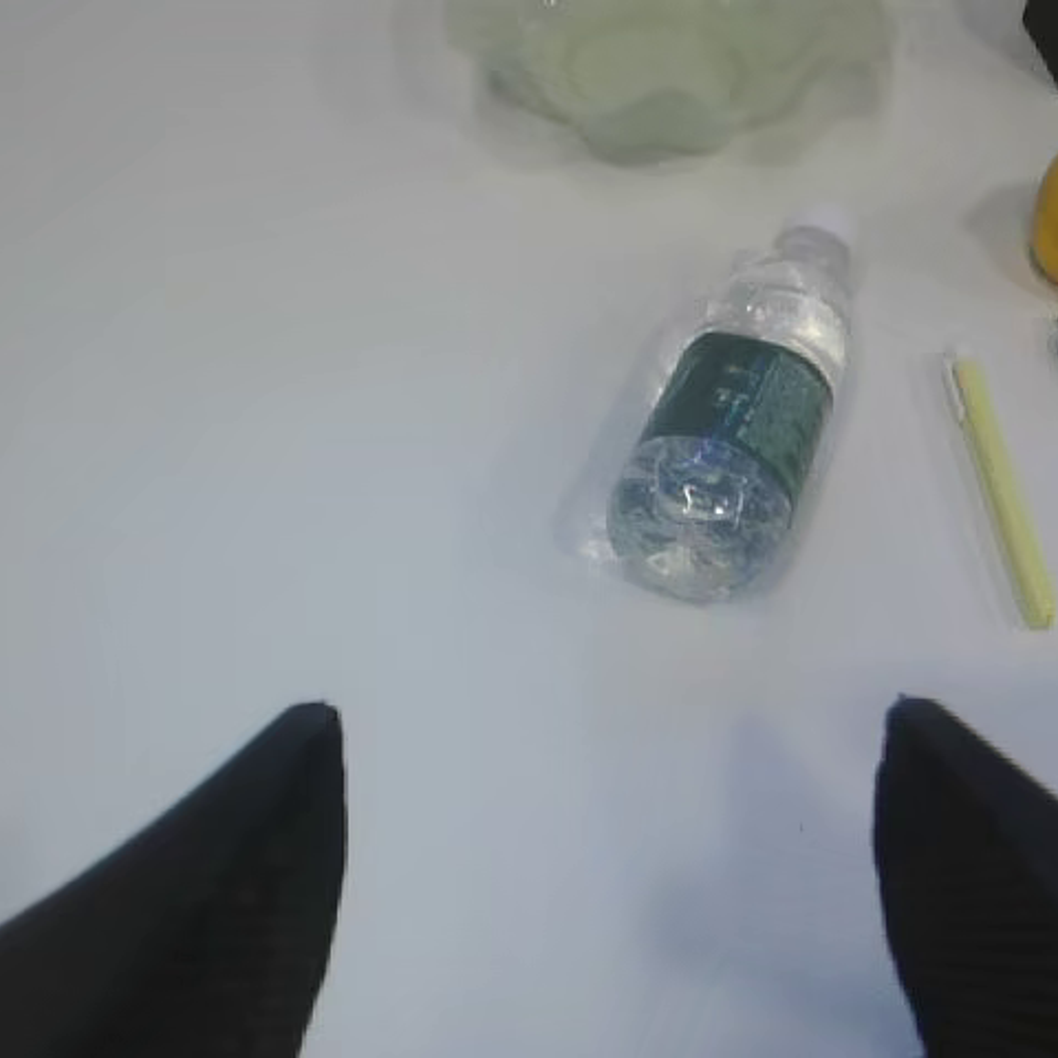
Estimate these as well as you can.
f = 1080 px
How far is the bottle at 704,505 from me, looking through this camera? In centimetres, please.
Roughly 35.1 cm.
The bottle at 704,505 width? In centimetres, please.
About 5.7 cm, judging by the image.
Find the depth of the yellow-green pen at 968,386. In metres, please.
Depth: 0.435 m.
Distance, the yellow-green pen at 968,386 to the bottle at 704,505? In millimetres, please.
I get 149 mm.
